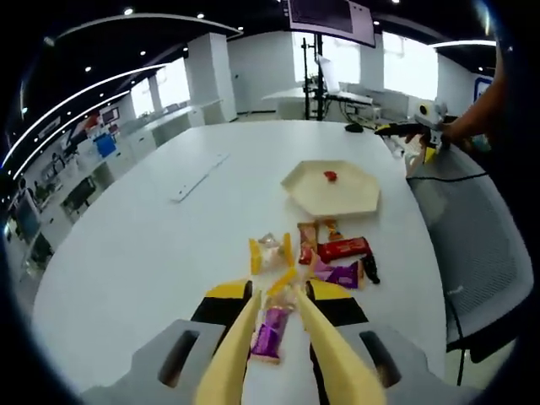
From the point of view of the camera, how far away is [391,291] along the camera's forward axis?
19.7 cm

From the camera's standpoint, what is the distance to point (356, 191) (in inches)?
14.65

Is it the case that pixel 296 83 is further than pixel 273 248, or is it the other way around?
pixel 296 83

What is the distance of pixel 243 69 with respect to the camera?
12.370 feet

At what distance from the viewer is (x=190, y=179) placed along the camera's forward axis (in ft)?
1.618

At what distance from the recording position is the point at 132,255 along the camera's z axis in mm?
282

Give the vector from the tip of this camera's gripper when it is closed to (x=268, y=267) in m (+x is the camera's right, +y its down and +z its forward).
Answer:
(-0.010, 0.037, 0.115)

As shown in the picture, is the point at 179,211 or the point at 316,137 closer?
the point at 179,211

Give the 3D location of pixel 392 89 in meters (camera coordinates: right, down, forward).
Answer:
(2.916, -2.909, 3.106)

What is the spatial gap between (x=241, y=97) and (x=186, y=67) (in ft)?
6.183

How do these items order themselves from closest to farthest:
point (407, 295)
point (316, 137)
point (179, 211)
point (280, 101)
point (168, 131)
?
point (407, 295)
point (179, 211)
point (316, 137)
point (280, 101)
point (168, 131)

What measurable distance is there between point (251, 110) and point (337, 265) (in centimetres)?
517.8

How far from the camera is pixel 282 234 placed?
305mm

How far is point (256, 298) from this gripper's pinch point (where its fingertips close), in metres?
0.035

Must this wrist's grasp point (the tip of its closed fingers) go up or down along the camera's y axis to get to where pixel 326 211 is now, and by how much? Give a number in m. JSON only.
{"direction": "up", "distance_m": 0.038}

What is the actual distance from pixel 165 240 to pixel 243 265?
0.185 m

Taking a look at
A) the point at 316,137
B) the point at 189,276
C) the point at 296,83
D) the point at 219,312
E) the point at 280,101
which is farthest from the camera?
the point at 296,83

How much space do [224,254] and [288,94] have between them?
2548 mm

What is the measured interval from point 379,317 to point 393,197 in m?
0.278

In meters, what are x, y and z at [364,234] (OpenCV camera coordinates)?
(0.154, 0.052, 0.286)

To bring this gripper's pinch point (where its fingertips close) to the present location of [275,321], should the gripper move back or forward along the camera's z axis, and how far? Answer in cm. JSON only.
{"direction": "forward", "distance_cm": 5.3}

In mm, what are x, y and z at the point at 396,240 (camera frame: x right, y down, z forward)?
(212, 65, 264)

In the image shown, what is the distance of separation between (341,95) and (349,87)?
3790mm

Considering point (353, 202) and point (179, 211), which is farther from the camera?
point (179, 211)

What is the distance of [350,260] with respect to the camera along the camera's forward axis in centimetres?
24.8

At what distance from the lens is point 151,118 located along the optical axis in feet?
10.317

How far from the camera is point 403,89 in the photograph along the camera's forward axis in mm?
2962
